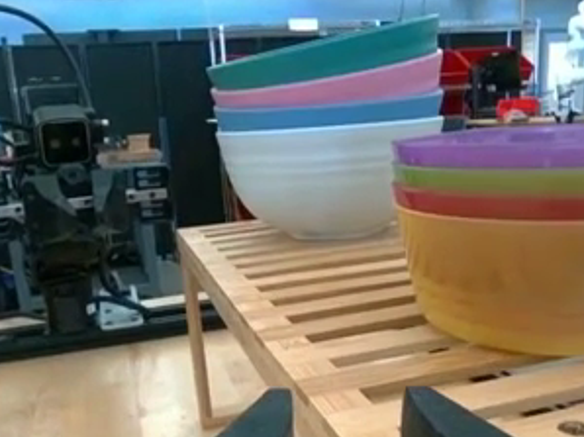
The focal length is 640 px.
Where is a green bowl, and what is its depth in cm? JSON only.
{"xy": [383, 46], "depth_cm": 34.5}
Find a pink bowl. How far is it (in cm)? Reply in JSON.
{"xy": [408, 77], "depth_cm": 35.5}
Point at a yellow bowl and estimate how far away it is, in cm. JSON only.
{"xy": [551, 289], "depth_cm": 19.6}
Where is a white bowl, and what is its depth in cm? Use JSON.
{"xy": [312, 173], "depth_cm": 34.8}
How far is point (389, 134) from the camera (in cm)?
35.5
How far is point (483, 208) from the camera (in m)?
0.198
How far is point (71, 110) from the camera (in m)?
0.601
